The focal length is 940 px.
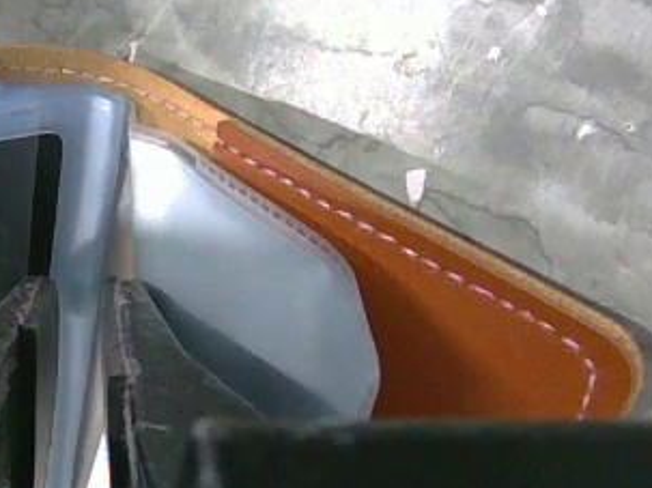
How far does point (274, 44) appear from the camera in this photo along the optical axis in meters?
0.125

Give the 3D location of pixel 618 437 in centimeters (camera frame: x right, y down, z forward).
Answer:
(1.0, 0.7, 3.8)

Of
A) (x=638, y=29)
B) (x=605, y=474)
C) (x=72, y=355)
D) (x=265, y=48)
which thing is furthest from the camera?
(x=72, y=355)

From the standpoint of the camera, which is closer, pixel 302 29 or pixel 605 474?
pixel 605 474

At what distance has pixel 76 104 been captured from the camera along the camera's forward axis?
129 millimetres

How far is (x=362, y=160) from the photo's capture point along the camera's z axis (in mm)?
124

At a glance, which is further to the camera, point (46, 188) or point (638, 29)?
point (46, 188)

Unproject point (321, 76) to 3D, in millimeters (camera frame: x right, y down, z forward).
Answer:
(-1, -22, 123)

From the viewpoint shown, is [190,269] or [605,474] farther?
[190,269]

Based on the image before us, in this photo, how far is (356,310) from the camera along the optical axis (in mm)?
116

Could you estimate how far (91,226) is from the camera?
13.7 centimetres

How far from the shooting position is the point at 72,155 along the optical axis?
133 millimetres

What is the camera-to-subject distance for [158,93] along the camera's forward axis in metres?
0.131

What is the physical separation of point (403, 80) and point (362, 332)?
0.101 feet

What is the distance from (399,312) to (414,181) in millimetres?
16

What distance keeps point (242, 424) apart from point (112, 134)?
10.1 centimetres

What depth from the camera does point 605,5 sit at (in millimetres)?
104

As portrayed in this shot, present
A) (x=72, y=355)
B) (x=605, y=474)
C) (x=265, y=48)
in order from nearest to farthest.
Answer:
(x=605, y=474) < (x=265, y=48) < (x=72, y=355)

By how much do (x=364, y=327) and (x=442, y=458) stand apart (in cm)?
8.0

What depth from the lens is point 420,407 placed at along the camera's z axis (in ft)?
0.399

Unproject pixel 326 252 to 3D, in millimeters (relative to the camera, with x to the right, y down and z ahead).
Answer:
(-1, 1, 118)

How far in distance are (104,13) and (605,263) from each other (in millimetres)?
77
